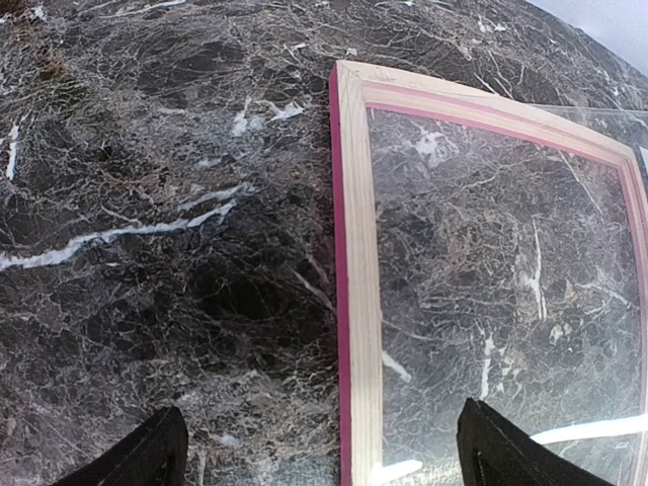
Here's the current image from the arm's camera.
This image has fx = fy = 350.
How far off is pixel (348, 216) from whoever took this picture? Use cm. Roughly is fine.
Close to 16 cm.

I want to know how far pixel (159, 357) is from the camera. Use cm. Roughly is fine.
I'd say 15 cm.

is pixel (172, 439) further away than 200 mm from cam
No.

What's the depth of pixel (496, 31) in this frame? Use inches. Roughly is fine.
10 in from the camera.

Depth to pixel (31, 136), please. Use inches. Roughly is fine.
6 in.

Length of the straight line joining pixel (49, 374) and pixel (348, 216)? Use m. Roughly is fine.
Looks like 0.18 m.

